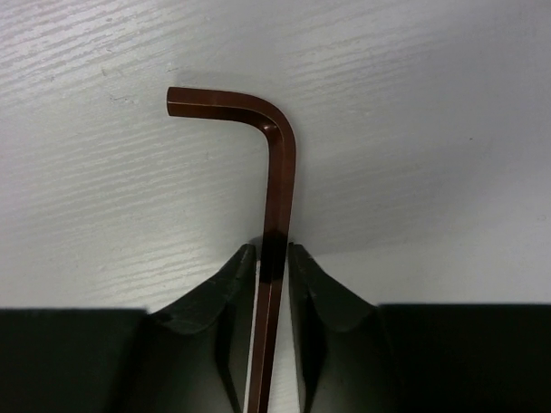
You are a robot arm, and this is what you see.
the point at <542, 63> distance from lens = 128 millimetres
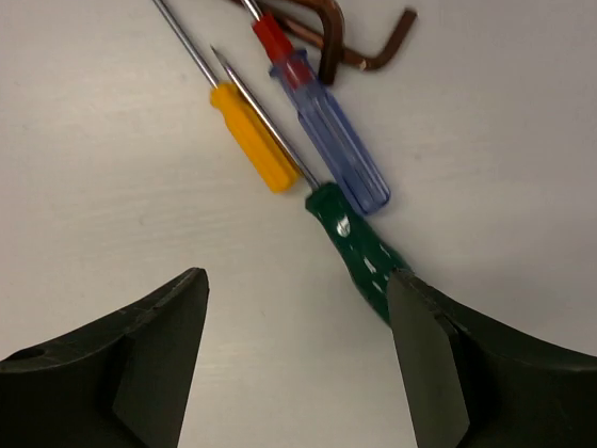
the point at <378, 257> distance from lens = 227 millimetres
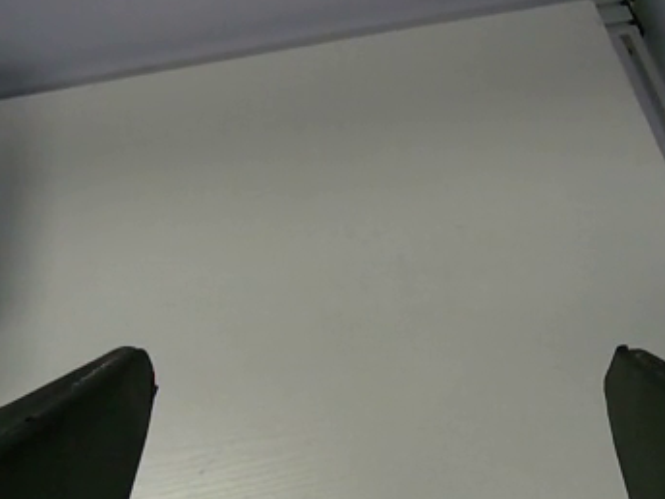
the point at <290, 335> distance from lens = 571 millimetres
